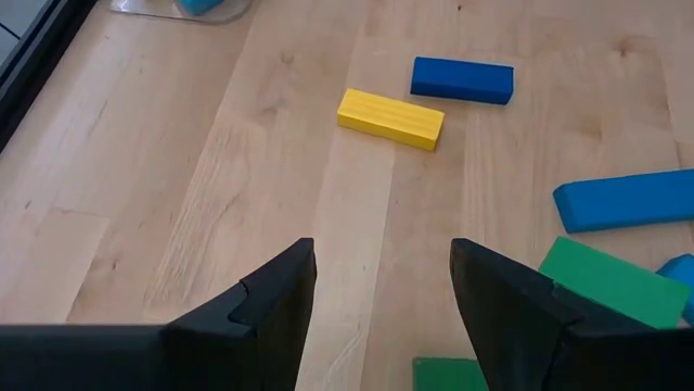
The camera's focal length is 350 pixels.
To bring the dark blue block at column 673, row 272 toward the yellow block at column 384, row 117, should the gripper drag it rightward in the image?

no

Ranking the objects by how close they appear to the image's bottom edge, closest first, does the yellow block at column 384, row 117 rank above the dark blue block at column 673, row 272?

no

After rotating the image a quarter turn to the right, would the dark blue block at column 673, row 272 sit above or below the yellow block at column 384, row 117?

below

